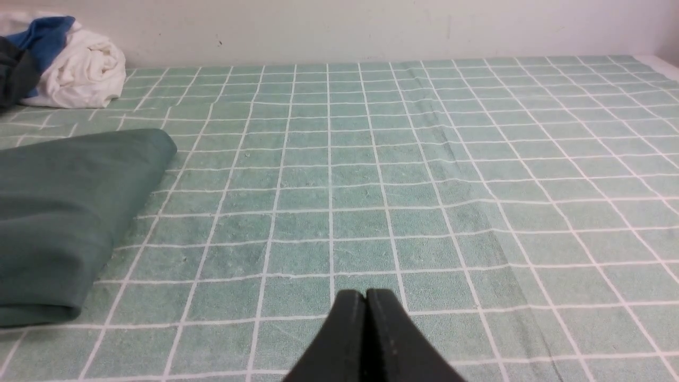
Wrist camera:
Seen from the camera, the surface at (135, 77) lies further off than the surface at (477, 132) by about 154 millimeters.
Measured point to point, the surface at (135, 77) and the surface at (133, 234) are 390 millimeters apart.
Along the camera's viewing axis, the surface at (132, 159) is 412 millimeters out.
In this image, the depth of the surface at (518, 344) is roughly 295 millimeters.
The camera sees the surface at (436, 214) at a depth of 414 millimeters.
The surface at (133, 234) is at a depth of 392 millimeters.
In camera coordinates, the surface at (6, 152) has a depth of 406 millimeters.
